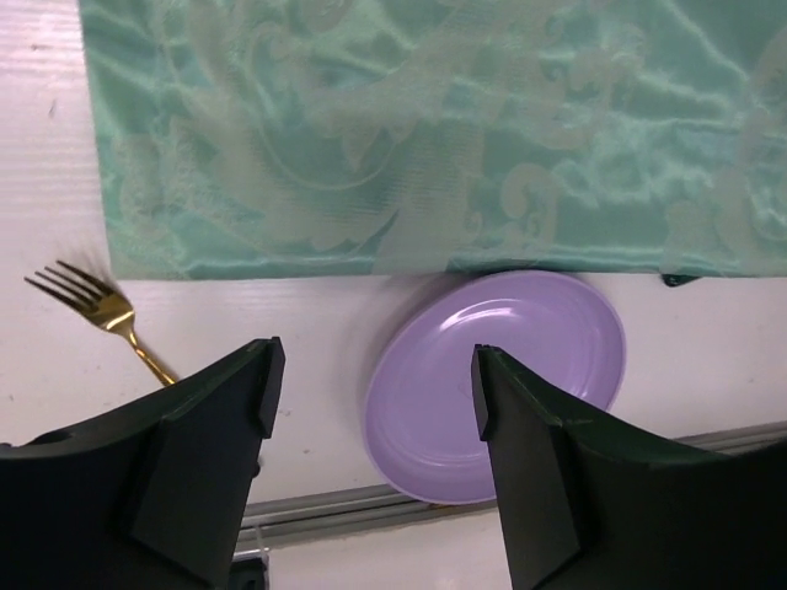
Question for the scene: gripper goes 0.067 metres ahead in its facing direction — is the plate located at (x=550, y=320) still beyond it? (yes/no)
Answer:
Yes.
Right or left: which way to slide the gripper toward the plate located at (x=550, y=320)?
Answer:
right
